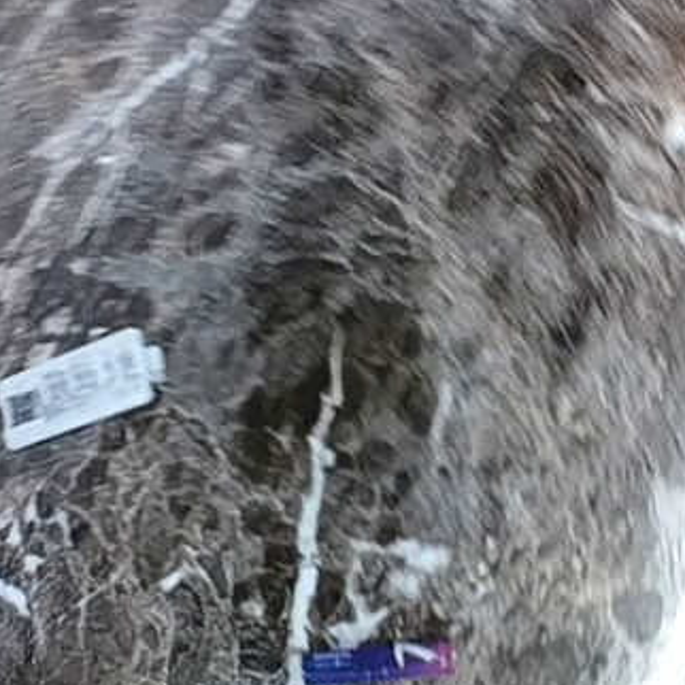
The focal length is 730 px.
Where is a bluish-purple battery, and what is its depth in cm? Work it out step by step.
Pixel: (407, 660)
Edge pixels: (302, 671), (453, 657)
Span in pixels = sqrt((453 - 302)^2 + (671 - 657)^2) = 152 px
Real span: about 4.3 cm
Distance from the camera = focal length * real span / span in pixels = 730 * 4.3 / 152 = 20.7 cm
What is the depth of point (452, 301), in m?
0.21
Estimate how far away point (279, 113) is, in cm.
22.8
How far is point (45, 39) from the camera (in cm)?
24.1
